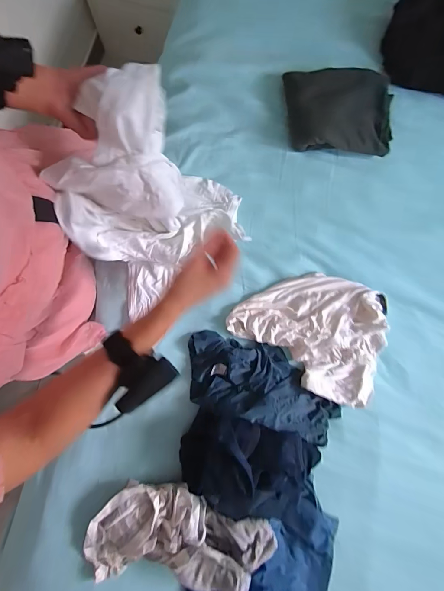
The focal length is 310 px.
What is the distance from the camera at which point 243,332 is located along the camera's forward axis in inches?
28.00

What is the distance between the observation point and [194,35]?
0.76 m

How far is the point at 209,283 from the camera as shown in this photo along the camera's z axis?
15.94 inches

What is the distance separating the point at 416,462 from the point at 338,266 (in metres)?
0.44

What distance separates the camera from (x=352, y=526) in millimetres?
737

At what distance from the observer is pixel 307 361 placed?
0.73 meters

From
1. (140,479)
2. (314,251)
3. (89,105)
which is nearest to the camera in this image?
(89,105)

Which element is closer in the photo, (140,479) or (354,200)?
(140,479)

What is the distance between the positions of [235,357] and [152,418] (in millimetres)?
222

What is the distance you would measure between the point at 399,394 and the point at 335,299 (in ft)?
0.80

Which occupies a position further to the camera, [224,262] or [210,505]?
[210,505]

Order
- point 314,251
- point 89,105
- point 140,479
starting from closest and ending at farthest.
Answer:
1. point 89,105
2. point 140,479
3. point 314,251

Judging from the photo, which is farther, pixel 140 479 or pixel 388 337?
pixel 388 337

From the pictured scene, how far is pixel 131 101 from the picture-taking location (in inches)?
12.58

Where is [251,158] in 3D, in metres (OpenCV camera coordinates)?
(0.069, -0.352, 0.732)

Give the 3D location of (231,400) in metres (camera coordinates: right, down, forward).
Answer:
(0.012, 0.196, 0.676)

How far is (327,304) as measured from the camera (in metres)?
0.73

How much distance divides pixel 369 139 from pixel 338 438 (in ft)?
2.24

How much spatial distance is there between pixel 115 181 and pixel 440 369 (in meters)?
0.78

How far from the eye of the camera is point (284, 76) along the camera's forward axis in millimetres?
709

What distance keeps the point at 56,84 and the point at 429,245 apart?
85.2 cm

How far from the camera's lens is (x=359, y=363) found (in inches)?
28.64

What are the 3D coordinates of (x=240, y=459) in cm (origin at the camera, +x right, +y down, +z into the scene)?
(2.7, 28.0, 62.3)
